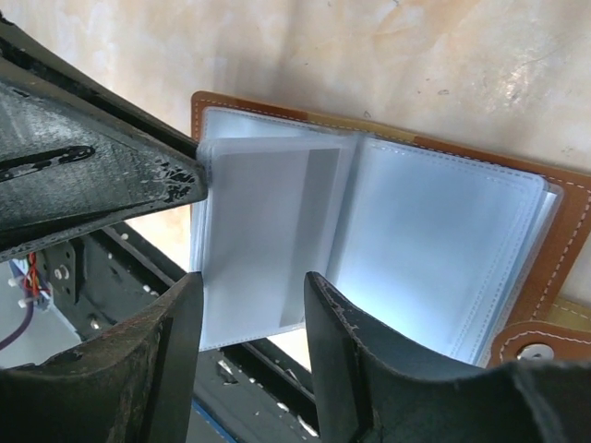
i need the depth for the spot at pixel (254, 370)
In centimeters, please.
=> about 24.4 cm
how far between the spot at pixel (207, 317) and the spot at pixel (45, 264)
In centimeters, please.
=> about 28.7 cm
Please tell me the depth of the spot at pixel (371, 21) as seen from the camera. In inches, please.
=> about 5.8 in
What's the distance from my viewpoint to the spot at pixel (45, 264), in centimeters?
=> about 35.3 cm
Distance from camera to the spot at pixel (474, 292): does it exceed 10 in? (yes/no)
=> no
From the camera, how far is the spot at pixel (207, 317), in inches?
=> about 5.8 in
